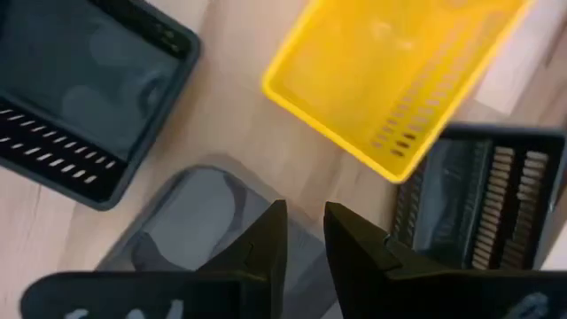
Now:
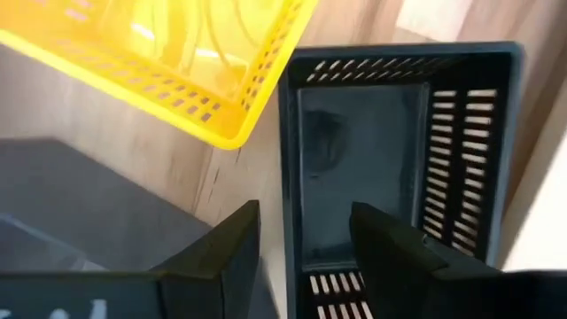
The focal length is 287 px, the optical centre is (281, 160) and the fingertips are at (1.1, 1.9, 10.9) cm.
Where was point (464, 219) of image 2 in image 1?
[515, 239]
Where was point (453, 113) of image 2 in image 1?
[511, 164]
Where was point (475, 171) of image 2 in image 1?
[527, 206]
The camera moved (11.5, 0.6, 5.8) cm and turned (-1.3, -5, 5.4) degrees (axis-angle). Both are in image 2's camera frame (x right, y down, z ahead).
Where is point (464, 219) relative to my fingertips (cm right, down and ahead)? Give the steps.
Match in image 1: (515, 239)
Lens distortion: small
With the camera's turn undone = (515, 239) rotated by (1.3, 5, -5.4) degrees = (565, 213)
Disparity in x = 565 - 464 = 101 px
Pixels from centre = 565 - 281 = 284 px
Depth = (focal length * move right - pixels from centre * move ahead) / disparity = (287 * 11.5 - 284 * 5.8) / 101 = (3300.5 - 1647.2) / 101 = 1653.3 / 101 = 16.4 cm
Right of the camera = (x - centre x) * depth / focal length = (464 - 281) * 16.4 / 287 = 10.5 cm
Down from the camera = (y - centre y) * depth / focal length = (219 - 160) * 16.4 / 287 = 3.4 cm
From the fingertips = (right, down, depth) - fingertips = (10.5, 3.4, 16.4) - (1.1, 1.9, 10.9) = (9.4, 1.5, 5.5) cm
Between the fingers? no
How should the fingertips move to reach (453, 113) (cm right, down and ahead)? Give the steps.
Match in image 1: (511, 164)
Lens distortion: small
With the camera's turn undone = (511, 164) rotated by (1.3, 5, -5.4) degrees = (555, 133)
Disparity in x = 555 - 453 = 102 px
Pixels from centre = 555 - 281 = 274 px
Depth = (focal length * move right - pixels from centre * move ahead) / disparity = (287 * 11.5 - 274 * 5.8) / 102 = (3300.5 - 1589.2) / 102 = 1711.3 / 102 = 16.8 cm
Right of the camera = (x - centre x) * depth / focal length = (453 - 281) * 16.8 / 287 = 10.1 cm
Down from the camera = (y - centre y) * depth / focal length = (113 - 160) * 16.8 / 287 = -2.8 cm
From the fingertips = (right, down, depth) - fingertips = (10.1, -2.8, 16.8) - (1.1, 1.9, 10.9) = (9.0, -4.7, 5.9) cm
Between the fingers? no
